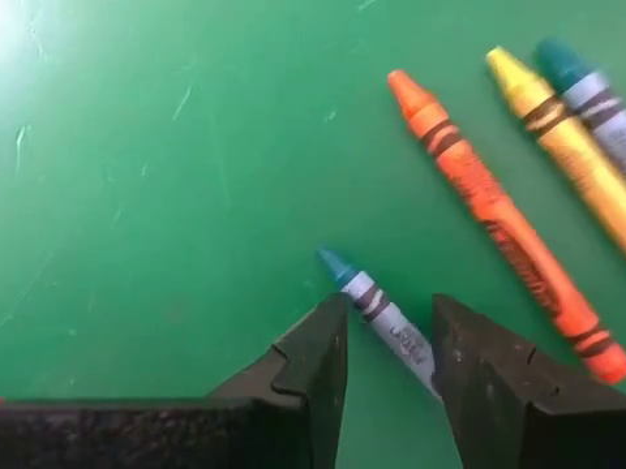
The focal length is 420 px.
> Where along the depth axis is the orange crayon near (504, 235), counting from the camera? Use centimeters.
10.2 centimeters.
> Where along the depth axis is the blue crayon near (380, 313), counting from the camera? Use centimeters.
11.2 centimeters.
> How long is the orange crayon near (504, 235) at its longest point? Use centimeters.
9.4 centimeters.
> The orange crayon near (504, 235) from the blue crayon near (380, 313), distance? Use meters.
0.037 meters.
